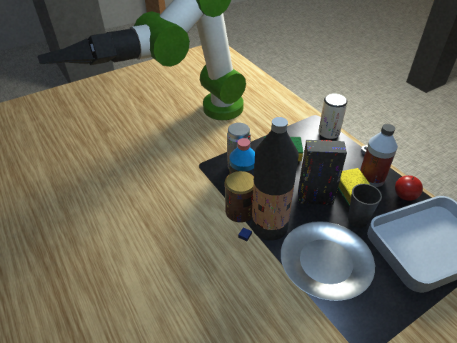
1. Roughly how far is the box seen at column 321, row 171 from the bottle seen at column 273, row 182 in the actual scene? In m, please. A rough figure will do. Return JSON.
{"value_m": 0.19}
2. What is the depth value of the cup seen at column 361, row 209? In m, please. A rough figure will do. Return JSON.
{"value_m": 0.89}
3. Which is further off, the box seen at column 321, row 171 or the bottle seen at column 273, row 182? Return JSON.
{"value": "box"}
